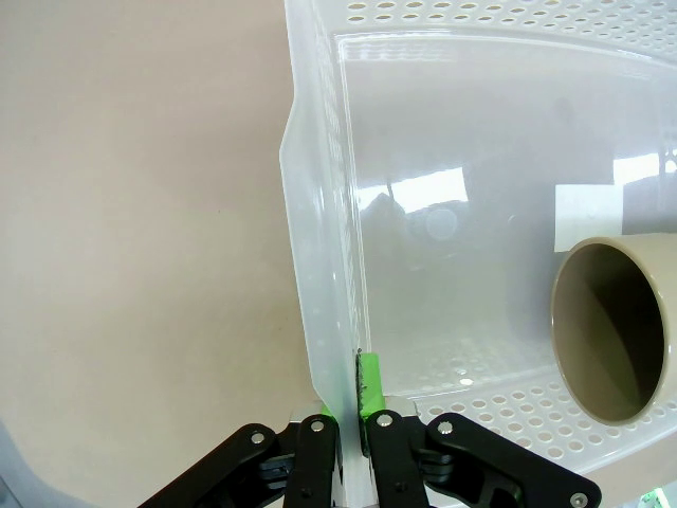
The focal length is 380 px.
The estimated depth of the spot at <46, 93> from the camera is 20.1 centimeters.
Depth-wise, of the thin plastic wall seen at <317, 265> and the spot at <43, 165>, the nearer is the thin plastic wall seen at <317, 265>.
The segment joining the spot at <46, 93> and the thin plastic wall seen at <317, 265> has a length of 26.1 centimeters.
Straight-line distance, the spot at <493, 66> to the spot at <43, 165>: 29.8 centimeters.
